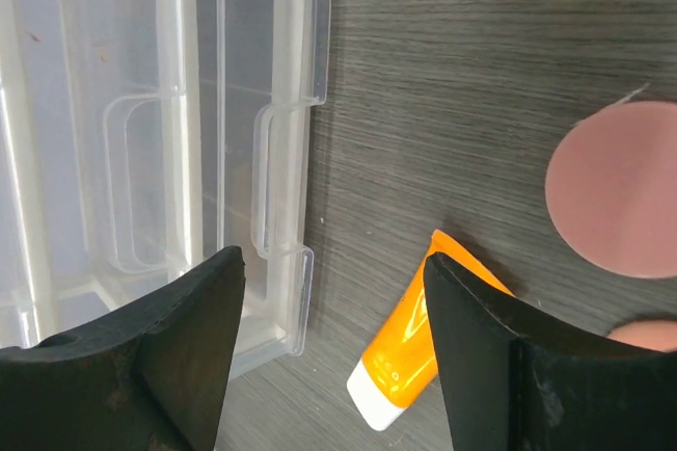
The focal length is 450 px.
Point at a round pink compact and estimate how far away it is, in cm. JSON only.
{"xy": [653, 175], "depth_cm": 13.3}
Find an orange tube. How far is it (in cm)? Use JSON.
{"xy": [397, 368], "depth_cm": 22.1}
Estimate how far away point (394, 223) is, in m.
0.23
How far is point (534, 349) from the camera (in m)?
0.07
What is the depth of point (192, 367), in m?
0.10
